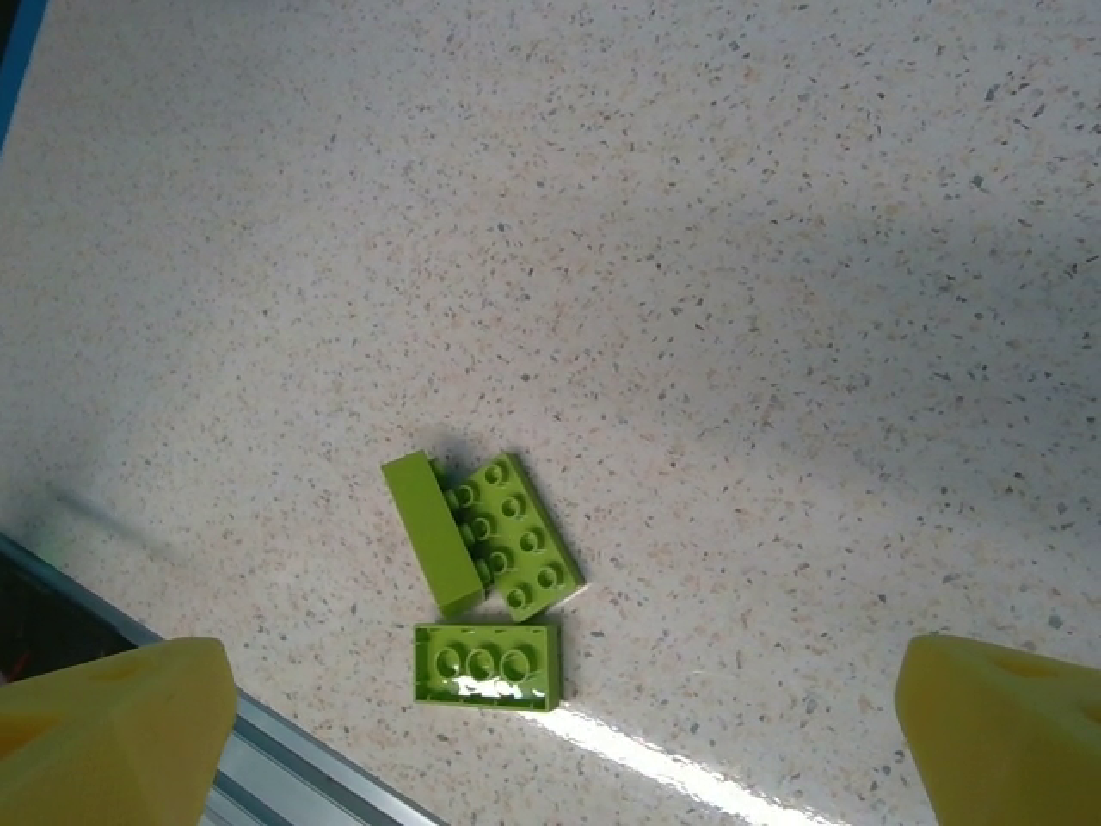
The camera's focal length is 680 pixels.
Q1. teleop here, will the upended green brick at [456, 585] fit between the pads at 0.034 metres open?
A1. yep

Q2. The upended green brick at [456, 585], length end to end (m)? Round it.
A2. around 0.07 metres

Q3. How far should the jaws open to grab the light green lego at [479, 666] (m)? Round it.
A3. It's about 0.03 metres across.

